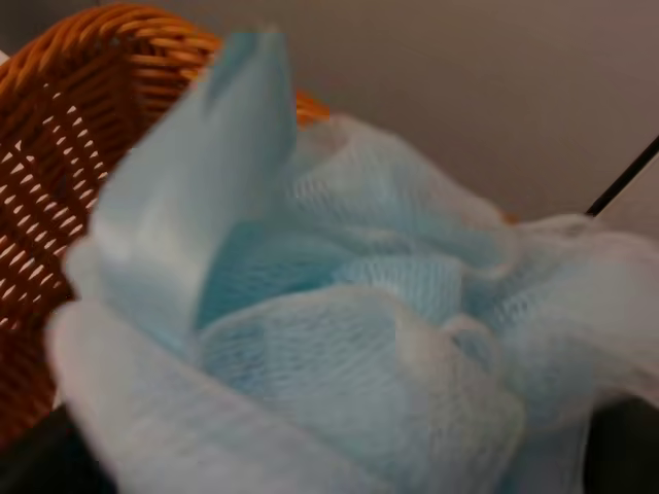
<question>Distance between the spot at pixel (646, 459) and the spot at pixel (356, 71) please
Use mm. Write numbers in words.</question>
<answer>Three hundred sixty-one millimetres.</answer>
<question>camera to the spot at pixel (622, 130) distance pls
Use mm. Write numbers in words.</question>
<answer>Three hundred fifty-nine millimetres.</answer>
<question>is the spot at pixel (449, 54) more distant from the lens than the spot at pixel (646, 459)
Return a boolean.</question>
<answer>True</answer>
